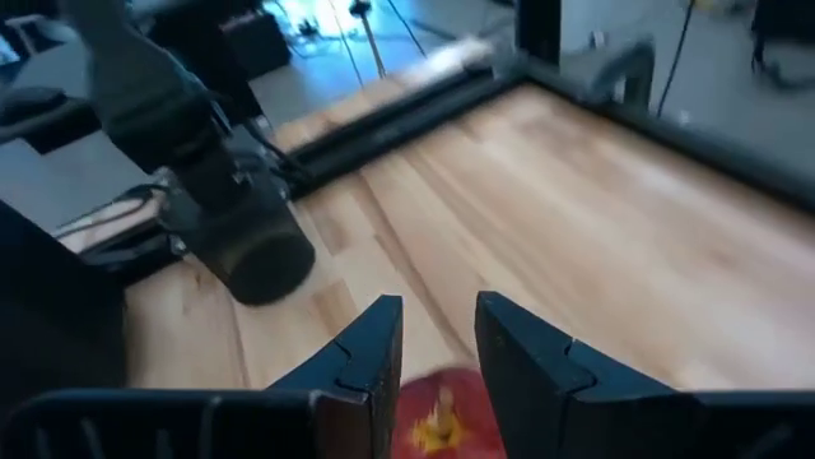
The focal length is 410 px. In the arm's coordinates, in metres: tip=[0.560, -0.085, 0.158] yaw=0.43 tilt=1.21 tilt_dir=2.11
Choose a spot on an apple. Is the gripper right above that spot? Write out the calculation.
Apple: at (439, 415)
Spot straight below the gripper: (486, 427)
Error right in the image ≈ -0.019 m
Error up in the image ≈ 0.007 m
Image right, in the arm's axes = (cos(yaw), sin(yaw)) = (cos(0.43), sin(0.43)) = (0.909, 0.417)
Image up, in the arm's axes = (-sin(yaw), cos(yaw)) = (-0.417, 0.909)
Move = error right · image right + error up · image up = -0.019 · (0.909, 0.417) + 0.007 · (-0.417, 0.909) = (-0.020, -0.002) m
Target = tip + move = (0.560, -0.085) + (-0.020, -0.002) = (0.540, -0.087) m
Length of the move = √((-0.020)² + (-0.002)²) = 0.02010 m
Lined up (within 0.02 m)? 0.02010 ≥ 0.02, so no
